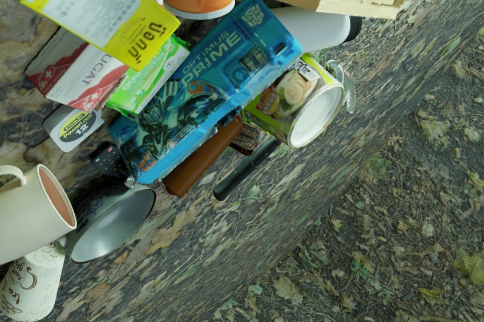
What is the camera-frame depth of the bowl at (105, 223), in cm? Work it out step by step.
Edge pixels: (69, 257), (148, 186)
Actual size across the line of sight: about 15.5 cm
Apparent size = sqrt((148 - 69)^2 + (257 - 186)^2) = 106 px
Focal length: about 520 px
Depth = focal length * actual size / apparent size = 520 * 15.5 / 106 = 76.0 cm
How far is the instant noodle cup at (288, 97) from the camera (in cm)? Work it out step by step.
Edge pixels: (329, 72), (269, 133)
Actual size across the line of sight: about 12.9 cm
Apparent size = sqrt((329 - 269)^2 + (133 - 72)^2) = 86 px
Depth = focal length * actual size / apparent size = 520 * 12.9 / 86 = 78.0 cm
